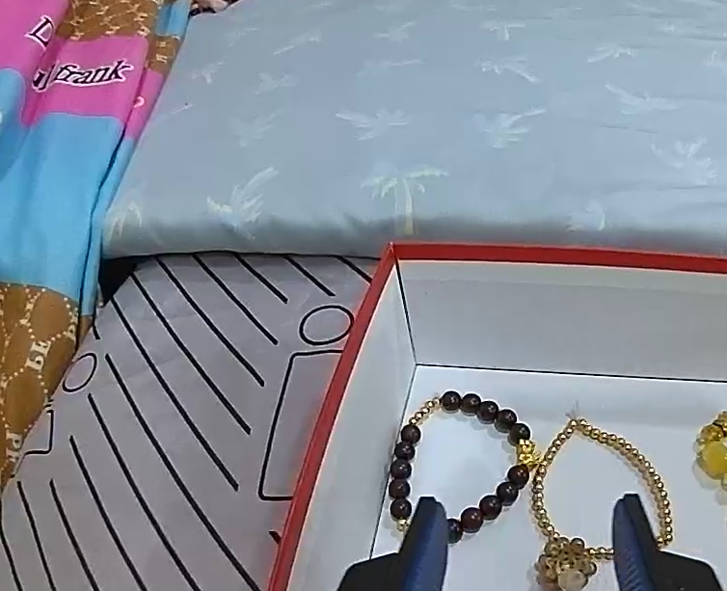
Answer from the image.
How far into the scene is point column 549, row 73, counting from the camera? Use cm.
About 38.0 centimetres.
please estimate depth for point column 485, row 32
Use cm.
45.9 centimetres from the camera.
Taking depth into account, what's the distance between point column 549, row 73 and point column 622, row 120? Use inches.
I'd say 3.3 inches.
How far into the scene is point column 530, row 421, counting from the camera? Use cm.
It's 21.9 centimetres away.
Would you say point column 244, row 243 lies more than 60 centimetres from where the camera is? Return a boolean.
False
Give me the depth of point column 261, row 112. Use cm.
Around 39.6 centimetres.
